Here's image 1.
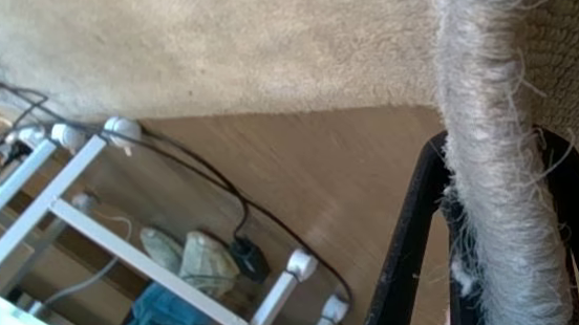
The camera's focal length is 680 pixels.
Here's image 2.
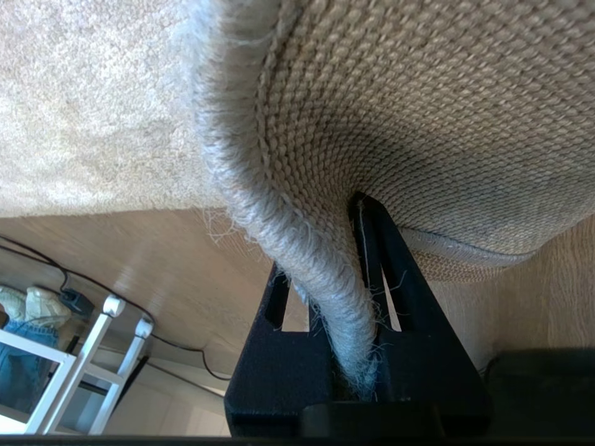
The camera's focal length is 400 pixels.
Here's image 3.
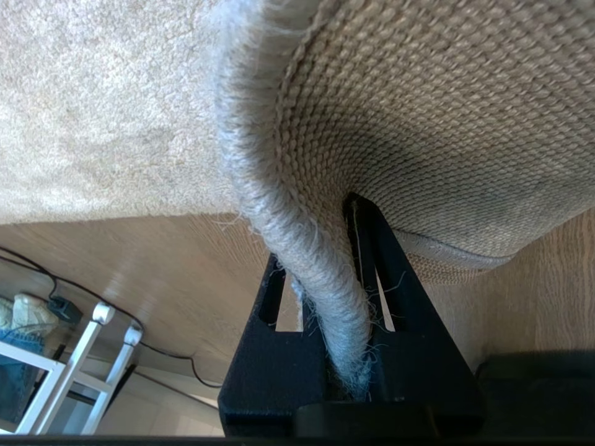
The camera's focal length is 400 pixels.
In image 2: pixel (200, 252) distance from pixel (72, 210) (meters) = 0.18
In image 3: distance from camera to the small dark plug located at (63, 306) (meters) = 1.05
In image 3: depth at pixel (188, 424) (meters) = 2.28
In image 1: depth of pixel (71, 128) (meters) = 1.29
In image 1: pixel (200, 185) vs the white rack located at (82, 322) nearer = pixel (200, 185)
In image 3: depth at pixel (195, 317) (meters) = 0.84
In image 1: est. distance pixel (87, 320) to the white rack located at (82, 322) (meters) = 0.02
